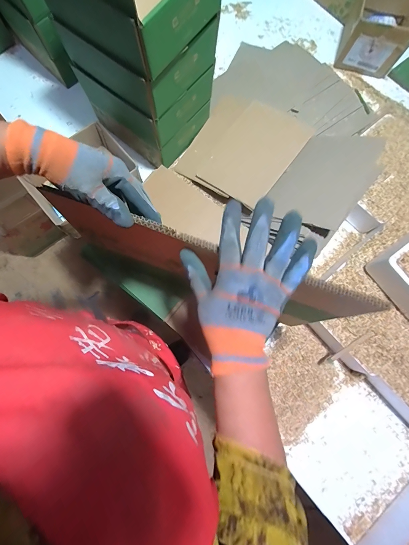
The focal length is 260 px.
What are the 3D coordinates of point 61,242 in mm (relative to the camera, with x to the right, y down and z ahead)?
(-783, -174, 1348)

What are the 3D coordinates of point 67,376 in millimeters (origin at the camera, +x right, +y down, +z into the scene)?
(-109, 80, 205)

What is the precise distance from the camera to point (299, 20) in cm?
76.1

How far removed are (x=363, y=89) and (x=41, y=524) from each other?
1.021 m

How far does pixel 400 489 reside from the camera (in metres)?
0.577

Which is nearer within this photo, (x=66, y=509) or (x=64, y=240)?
(x=66, y=509)

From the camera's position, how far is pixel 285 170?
0.607 metres

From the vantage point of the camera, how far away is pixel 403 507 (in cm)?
55.5

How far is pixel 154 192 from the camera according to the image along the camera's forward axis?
603 mm

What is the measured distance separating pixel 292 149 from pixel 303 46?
42.2cm

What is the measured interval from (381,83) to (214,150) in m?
0.532

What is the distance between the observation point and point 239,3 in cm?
75.4

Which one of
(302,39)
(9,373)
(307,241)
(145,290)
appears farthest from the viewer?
(302,39)

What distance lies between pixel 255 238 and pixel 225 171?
41.8 cm

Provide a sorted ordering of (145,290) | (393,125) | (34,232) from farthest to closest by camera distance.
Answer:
(34,232) > (393,125) > (145,290)

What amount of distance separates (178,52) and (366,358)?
649 millimetres

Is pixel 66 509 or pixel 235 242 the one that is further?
pixel 235 242

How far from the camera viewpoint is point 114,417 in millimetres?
202

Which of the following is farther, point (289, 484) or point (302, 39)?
point (302, 39)

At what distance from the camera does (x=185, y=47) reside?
1.343 feet

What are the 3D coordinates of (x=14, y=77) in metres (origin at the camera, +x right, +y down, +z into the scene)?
(-0.564, -0.580, 0.687)

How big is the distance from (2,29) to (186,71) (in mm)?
617

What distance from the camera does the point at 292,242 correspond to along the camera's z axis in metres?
0.273
